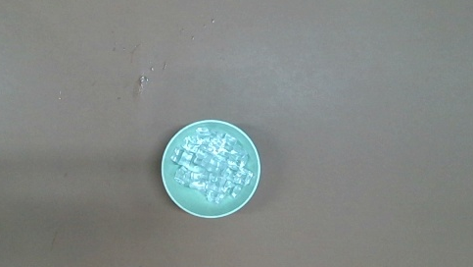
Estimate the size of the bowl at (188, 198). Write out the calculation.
Physical span ≈ 13.7 cm
Opposite edges: (162, 168), (260, 168)
Span in pixels = 260 − 162 = 98 px
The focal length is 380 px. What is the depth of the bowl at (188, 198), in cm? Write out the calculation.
Depth = focal length × physical span ÷ span in pixels = 380 × 13.7 ÷ 98 = 53.1 cm
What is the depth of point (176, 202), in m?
0.53
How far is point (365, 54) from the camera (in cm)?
54.6
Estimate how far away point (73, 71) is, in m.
0.56
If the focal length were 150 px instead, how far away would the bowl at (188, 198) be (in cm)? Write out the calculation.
Depth = focal length × physical span ÷ span in pixels = 150 × 13.7 ÷ 98 = 21.0 cm
